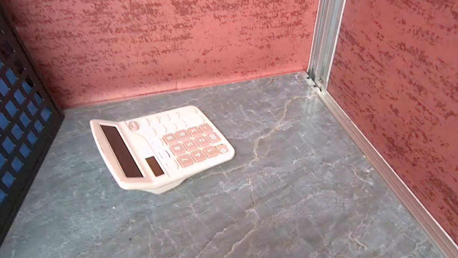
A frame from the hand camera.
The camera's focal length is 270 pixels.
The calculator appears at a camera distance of 34 centimeters.
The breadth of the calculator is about 15 centimeters.
